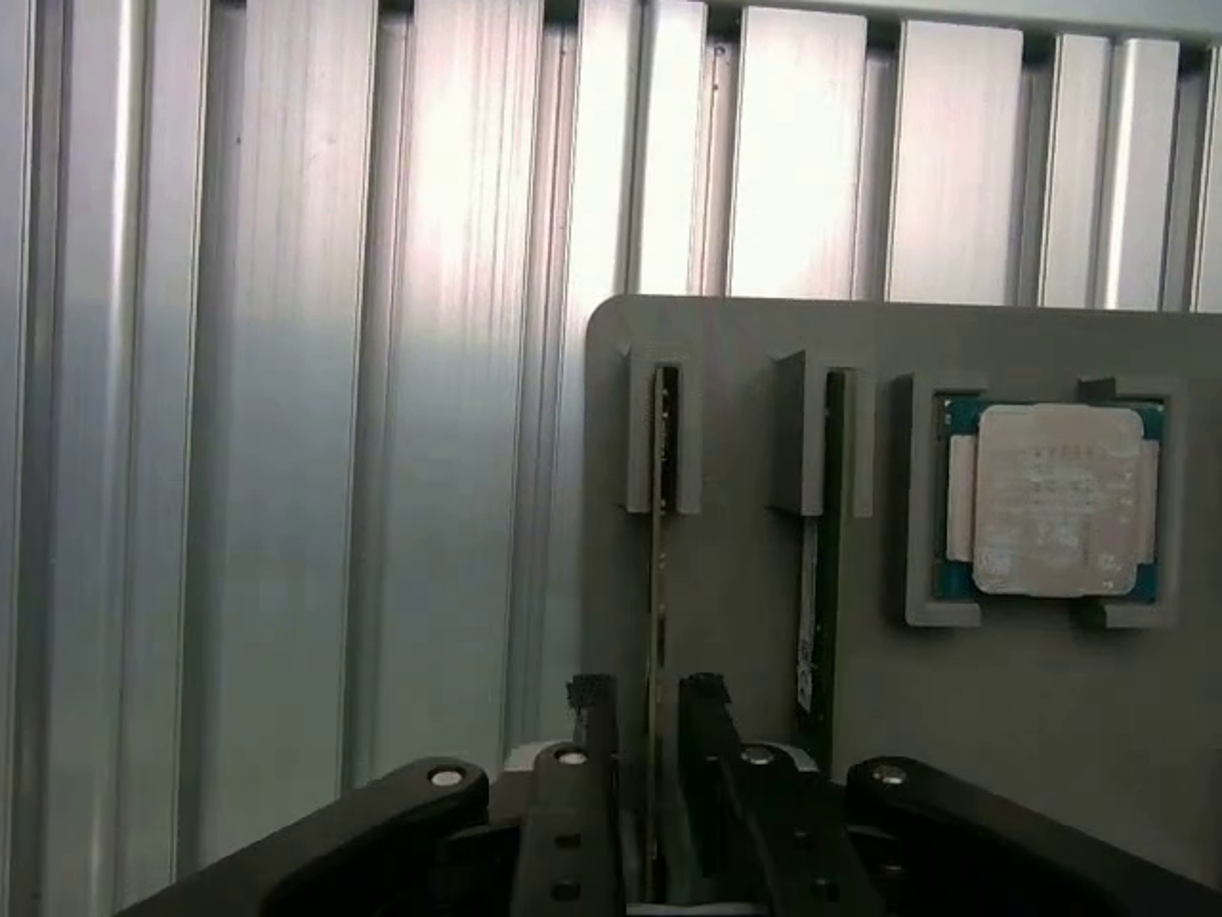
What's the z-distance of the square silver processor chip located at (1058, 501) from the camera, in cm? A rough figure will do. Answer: about 17cm
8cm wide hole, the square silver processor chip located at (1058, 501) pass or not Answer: yes
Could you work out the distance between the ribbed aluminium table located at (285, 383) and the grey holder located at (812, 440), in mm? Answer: about 124mm
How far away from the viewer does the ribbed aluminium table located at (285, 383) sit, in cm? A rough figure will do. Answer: about 18cm
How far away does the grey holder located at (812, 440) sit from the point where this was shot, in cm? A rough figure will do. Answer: about 16cm
